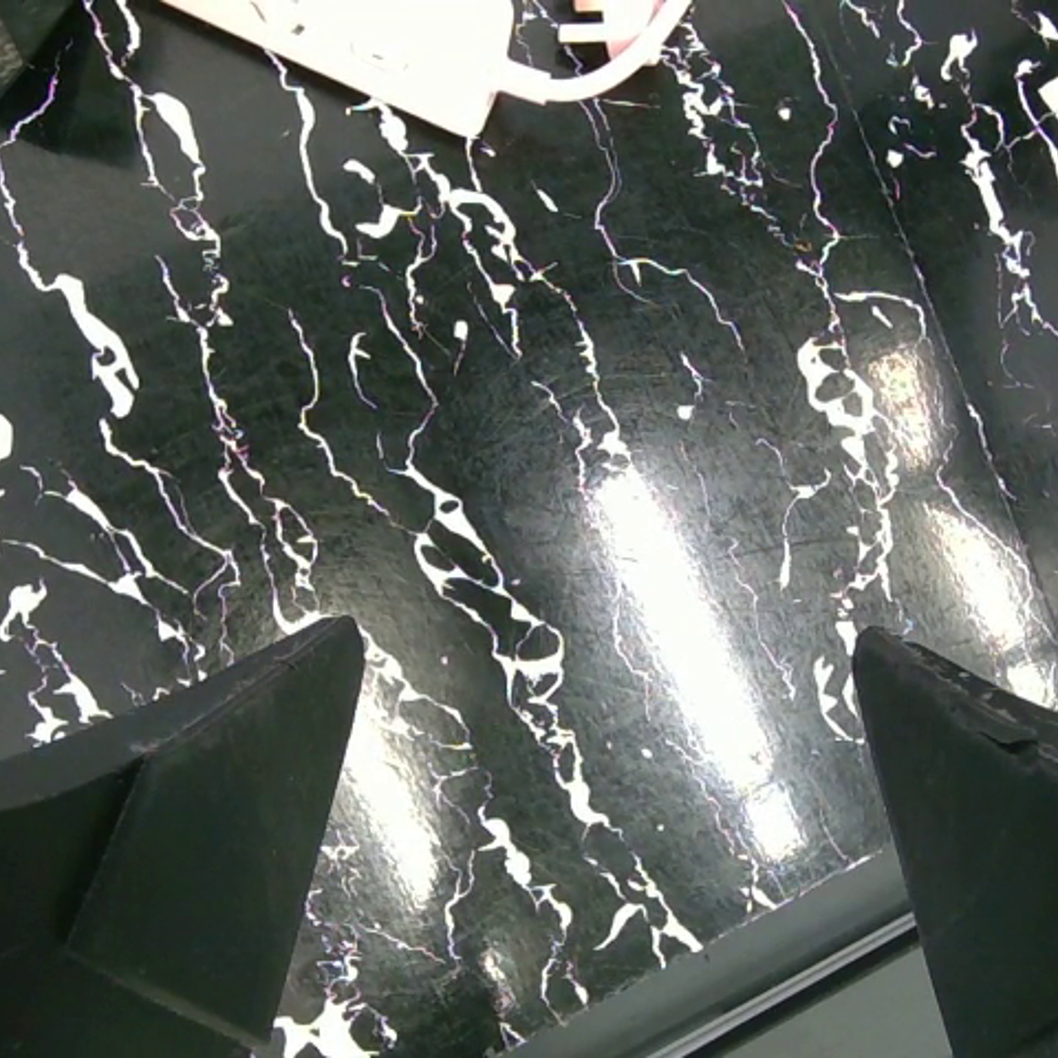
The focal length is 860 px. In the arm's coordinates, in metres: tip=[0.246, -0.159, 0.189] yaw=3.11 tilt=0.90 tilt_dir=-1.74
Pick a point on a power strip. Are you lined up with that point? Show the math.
Power strip: pixel (428, 56)
Spot straight below the gripper: (534, 596)
Gap right in the picture ≈ -0.041 m
Gap up in the picture ≈ 0.184 m
Picture right, in the arm's axes = (cos(yaw), sin(yaw)) = (cos(3.11), sin(3.11)) = (-1.000, 0.032)
Picture up, in the arm's axes = (-sin(yaw), cos(yaw)) = (-0.032, -1.000)
Move = gap right × picture right + gap up × picture up = -0.041 × (-1.000, 0.032) + 0.184 × (-0.032, -1.000) = (0.035, -0.185) m
New position = tip + move = (0.246, -0.159) + (0.035, -0.185) = (0.281, -0.344) m
Length of the move = √(0.035² + (-0.185)²) = 0.188 m
Lined up (within 0.02 m)? 0.188 ≥ 0.02, so no
